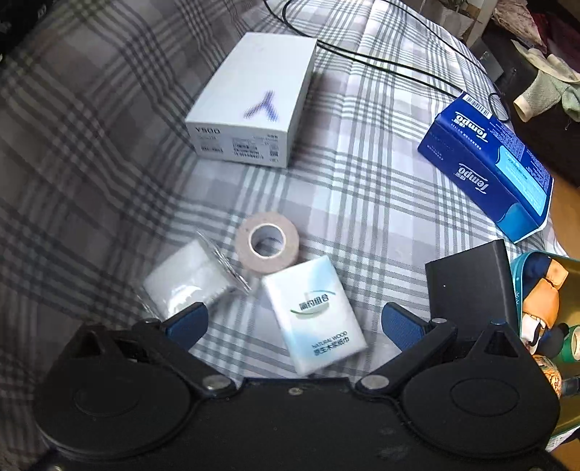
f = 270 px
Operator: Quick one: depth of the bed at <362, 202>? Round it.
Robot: 24 cm
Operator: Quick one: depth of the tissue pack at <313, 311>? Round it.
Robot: 18 cm
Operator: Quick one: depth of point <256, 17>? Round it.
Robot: 33 cm
